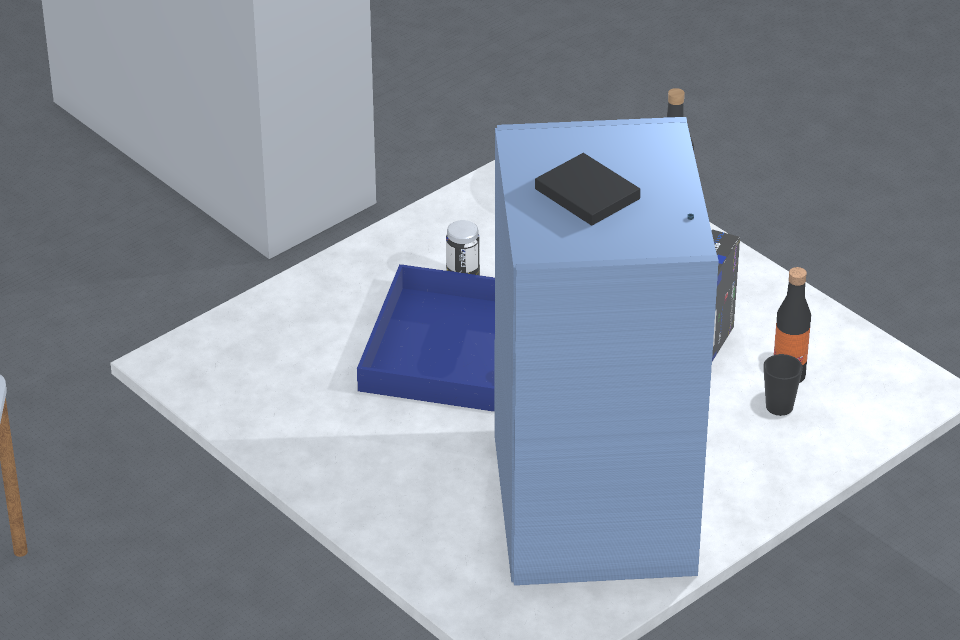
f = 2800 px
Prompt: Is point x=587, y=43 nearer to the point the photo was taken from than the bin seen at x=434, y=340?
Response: No.

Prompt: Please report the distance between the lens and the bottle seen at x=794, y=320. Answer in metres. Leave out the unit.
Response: 4.89

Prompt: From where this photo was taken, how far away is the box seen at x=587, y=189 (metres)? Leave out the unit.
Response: 4.30

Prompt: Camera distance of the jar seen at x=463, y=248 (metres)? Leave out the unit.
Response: 5.12

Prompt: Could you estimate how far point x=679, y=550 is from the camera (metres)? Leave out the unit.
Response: 4.57

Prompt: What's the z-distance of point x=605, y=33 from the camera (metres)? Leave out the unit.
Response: 7.14

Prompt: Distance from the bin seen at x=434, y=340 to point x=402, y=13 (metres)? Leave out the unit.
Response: 2.30

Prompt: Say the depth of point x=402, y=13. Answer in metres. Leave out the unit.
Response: 7.22

